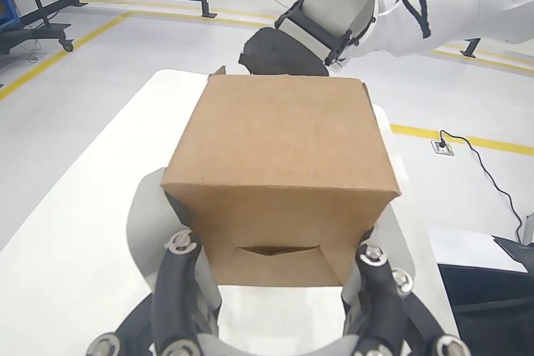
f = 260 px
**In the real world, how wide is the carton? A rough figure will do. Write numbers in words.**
eight centimetres

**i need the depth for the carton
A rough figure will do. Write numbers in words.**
ten centimetres

